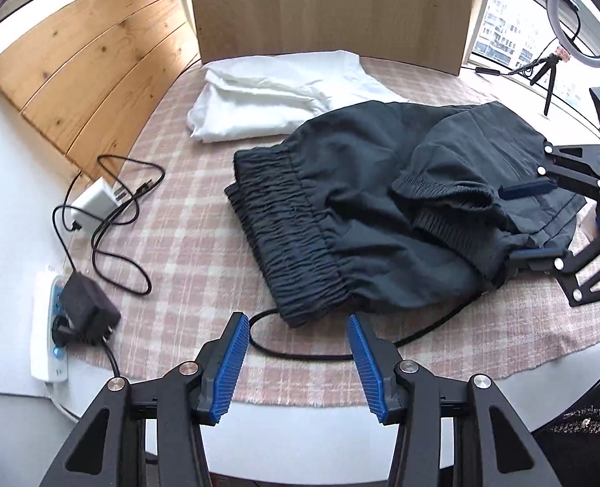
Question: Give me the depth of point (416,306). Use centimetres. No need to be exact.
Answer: 16

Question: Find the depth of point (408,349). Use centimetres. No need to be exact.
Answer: 19

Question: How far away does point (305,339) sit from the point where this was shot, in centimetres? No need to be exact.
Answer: 19

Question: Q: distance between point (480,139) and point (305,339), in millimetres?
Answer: 334

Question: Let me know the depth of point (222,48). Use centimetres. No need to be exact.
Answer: 38

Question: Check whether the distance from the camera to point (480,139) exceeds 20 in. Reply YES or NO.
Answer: NO

